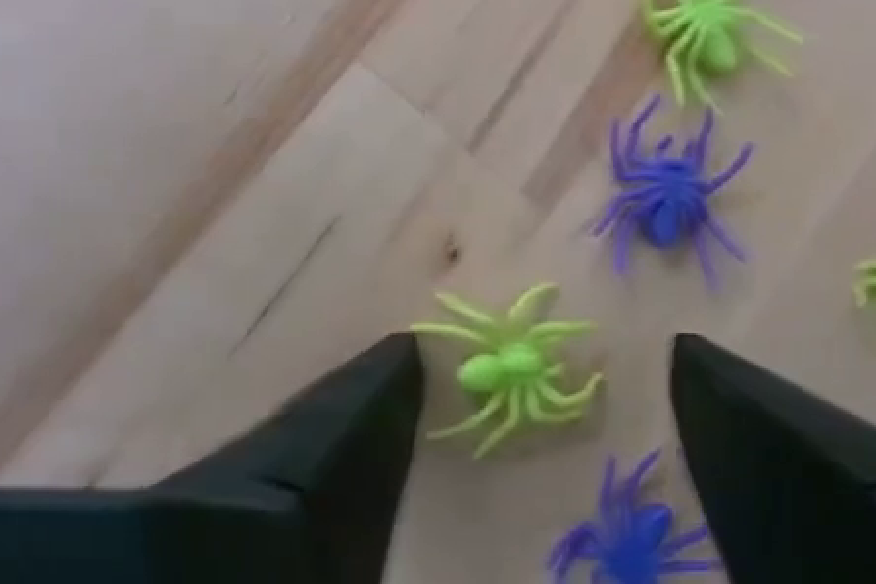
Distance from the claw tips to the purple spider at (626, 543) is estimated at 3.6 centimetres.
